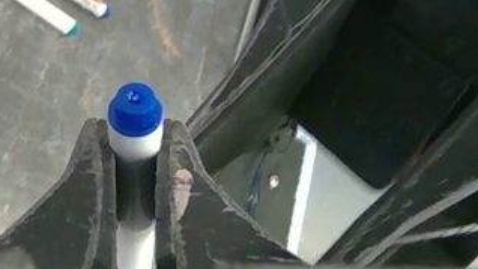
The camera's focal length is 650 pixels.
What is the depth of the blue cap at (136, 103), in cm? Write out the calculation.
Actual span ≈ 1.0 cm
Opposite edges: (136, 83), (136, 136)
Span in the image = 136 - 83 = 53 px
Depth = focal length × actual span / span in the image = 650 × 1.0 / 53 = 12.3 cm
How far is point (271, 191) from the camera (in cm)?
59.8
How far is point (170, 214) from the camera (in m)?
0.091
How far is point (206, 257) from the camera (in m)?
0.074
